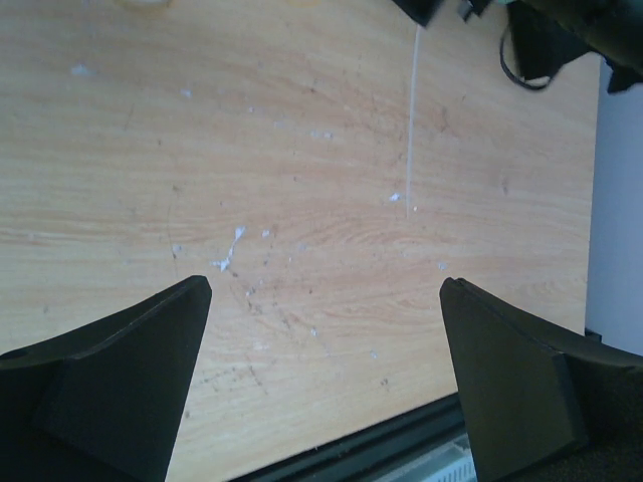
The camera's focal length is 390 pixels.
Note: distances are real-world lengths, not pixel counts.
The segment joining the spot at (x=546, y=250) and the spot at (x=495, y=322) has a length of 0.63 m.
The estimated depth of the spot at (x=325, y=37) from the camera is 0.36 m.
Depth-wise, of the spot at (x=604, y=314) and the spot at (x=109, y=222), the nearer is the spot at (x=109, y=222).
